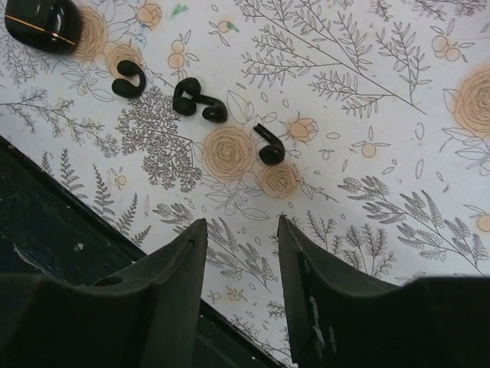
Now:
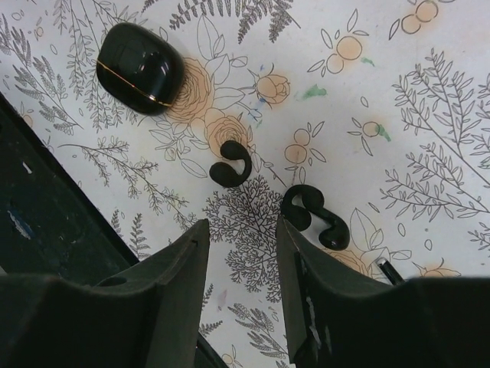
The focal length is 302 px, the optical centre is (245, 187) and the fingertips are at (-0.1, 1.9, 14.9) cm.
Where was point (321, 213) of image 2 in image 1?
[204, 100]
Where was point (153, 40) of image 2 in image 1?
out of view
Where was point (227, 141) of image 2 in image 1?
[122, 61]
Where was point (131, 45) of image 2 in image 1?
out of view
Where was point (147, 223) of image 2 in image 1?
[73, 156]
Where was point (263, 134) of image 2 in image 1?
[150, 52]
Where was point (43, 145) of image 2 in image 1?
out of view
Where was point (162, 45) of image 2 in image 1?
out of view
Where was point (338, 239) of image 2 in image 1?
[215, 110]
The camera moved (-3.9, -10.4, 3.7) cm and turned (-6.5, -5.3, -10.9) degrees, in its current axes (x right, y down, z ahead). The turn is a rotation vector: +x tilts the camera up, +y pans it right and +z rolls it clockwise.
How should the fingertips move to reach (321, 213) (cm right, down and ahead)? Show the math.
Match in image 1: (204, 100)
Lens distortion: small
Corrected for the turn = (204, 100) rotated by (6.5, 5.3, 10.9) degrees = (252, 58)
Parallax in y = 58 - 213 = -155 px
Pixels from centre = 58 - 187 = -129 px
Depth = (focal length · move down - pixels from centre · move ahead) / parallax = (302 · (-10.4) - (-129) · 3.7) / (-155) = (-3140.8 - (-477.3)) / (-155) = -2663.5 / (-155) = 17.2 cm
Right of the camera = (x - centre x) · depth / focal length = (321 - 245) · 17.2 / 302 = 4.3 cm
Down from the camera = (y - centre y) · depth / focal length = (213 - 187) · 17.2 / 302 = 1.5 cm
Offset = (right, down, depth) - fingertips = (4.3, 1.5, 17.2) - (-0.1, 1.9, 14.9) = (4.4, -0.4, 2.3) cm
Between the fingers? no
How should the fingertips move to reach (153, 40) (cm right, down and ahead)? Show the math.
Match in image 1: out of view, so can't triangulate
Depth ≈ 16.8 cm
Right of the camera = (x - centre x) · depth / focal length = (153 - 245) · 16.8 / 302 = -5.1 cm
Down from the camera = (y - centre y) · depth / focal length = (40 - 187) · 16.8 / 302 = -8.2 cm
Offset = (right, down, depth) - fingertips = (-5.1, -8.2, 16.8) - (-0.1, 1.9, 14.9) = (-5.0, -10.1, 1.9) cm
Between the fingers? no
